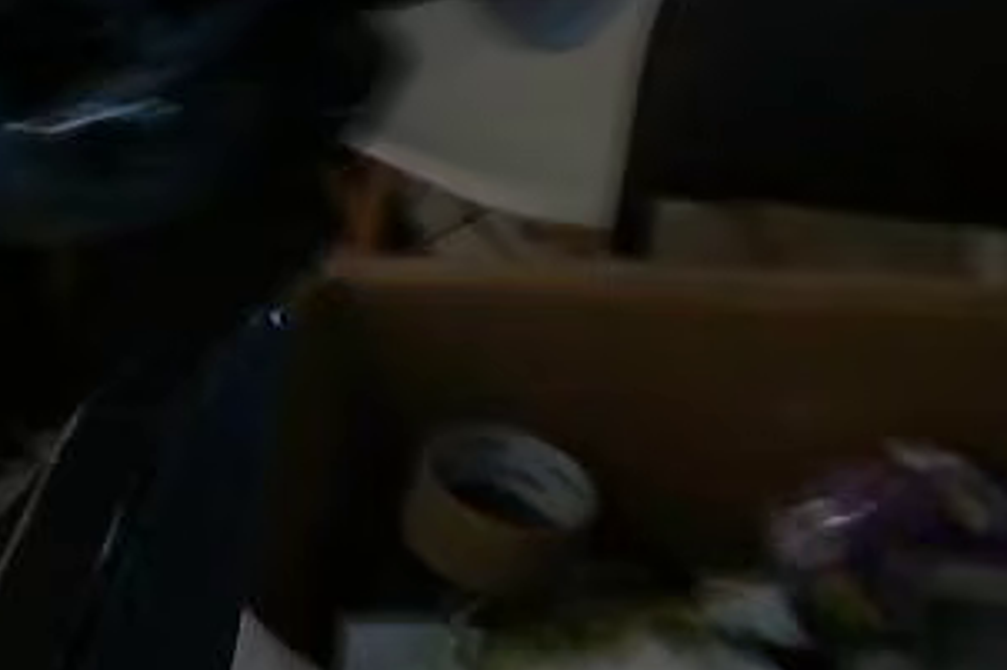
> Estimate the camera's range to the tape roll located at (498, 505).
~488 millimetres
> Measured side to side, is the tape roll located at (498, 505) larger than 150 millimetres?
no
